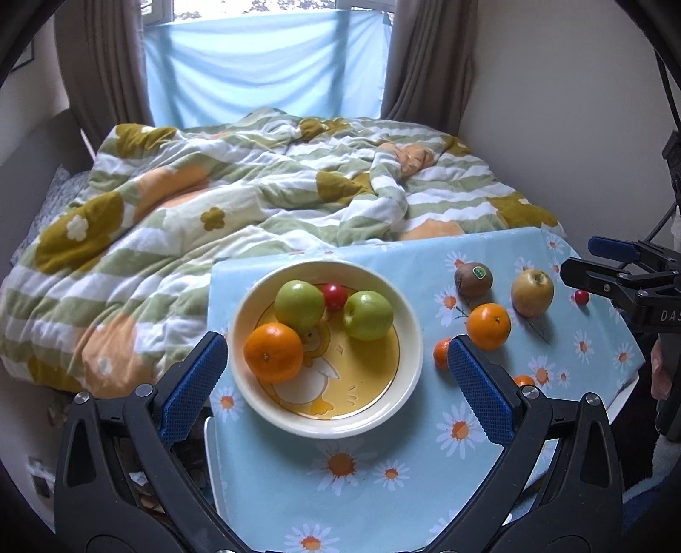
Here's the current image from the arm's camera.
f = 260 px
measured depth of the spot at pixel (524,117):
809 mm
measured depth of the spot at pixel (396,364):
264 mm
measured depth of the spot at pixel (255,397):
211 mm
